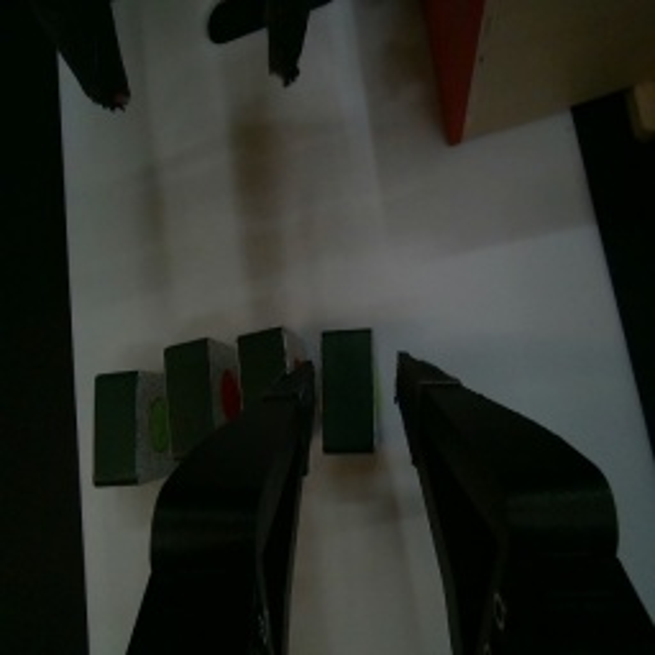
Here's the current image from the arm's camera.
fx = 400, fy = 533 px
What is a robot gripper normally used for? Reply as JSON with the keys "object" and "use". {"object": "robot gripper", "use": "grasping, holding and moving things"}
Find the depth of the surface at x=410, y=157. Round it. 20 cm
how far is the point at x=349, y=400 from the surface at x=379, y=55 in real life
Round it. 14 cm
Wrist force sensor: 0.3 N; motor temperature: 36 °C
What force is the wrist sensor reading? 0.3 N
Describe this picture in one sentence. In dim light, a dark gripper reaches over a white surface with a row of dark green blocks on it, with other dark pointed parts and a red-edged box-like object near the top.
